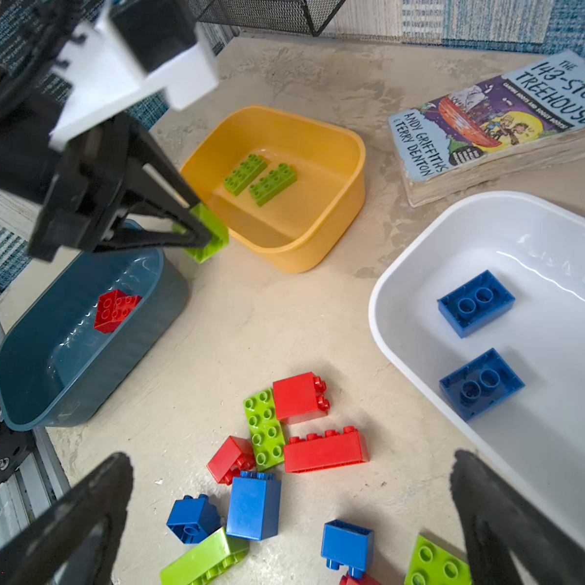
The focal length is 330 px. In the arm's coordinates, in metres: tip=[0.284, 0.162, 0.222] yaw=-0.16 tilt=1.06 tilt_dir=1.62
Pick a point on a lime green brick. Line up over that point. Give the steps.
Lime green brick: at (260, 405)
Where the gripper would land: (383, 499)
Offset right in the image ≈ -0.107 m
Offset up in the image ≈ 0.075 m
Image right, in the arm's axes = (cos(yaw), sin(yaw)) = (cos(-0.16), sin(-0.16)) = (0.987, -0.159)
Image up, in the arm's axes = (-sin(yaw), cos(yaw)) = (0.159, 0.987)
Move = offset right × image right + offset up × image up = -0.107 × (0.987, -0.159) + 0.075 × (0.159, 0.987) = (-0.094, 0.091) m
New position = tip + move = (0.284, 0.162) + (-0.094, 0.091) = (0.190, 0.253) m
Distance to move = √((-0.094)² + 0.091²) = 0.131 m
Already lined up (within 0.02 m)? 0.131 ≥ 0.02, so no
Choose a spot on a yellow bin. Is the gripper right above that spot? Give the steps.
Yellow bin: at (321, 155)
Where the gripper would land: (383, 499)
Offset right in the image ≈ -0.026 m
Offset up in the image ≈ 0.360 m
Image right, in the arm's axes = (cos(yaw), sin(yaw)) = (cos(-0.16), sin(-0.16)) = (0.987, -0.159)
Image up, in the arm's axes = (-sin(yaw), cos(yaw)) = (0.159, 0.987)
Move = offset right × image right + offset up × image up = -0.026 × (0.987, -0.159) + 0.360 × (0.159, 0.987) = (0.032, 0.359) m
New position = tip + move = (0.284, 0.162) + (0.032, 0.359) = (0.316, 0.521) m
Distance to move = √(0.032² + 0.359²) = 0.360 m
Lined up (within 0.02 m)? 0.360 ≥ 0.02, so no
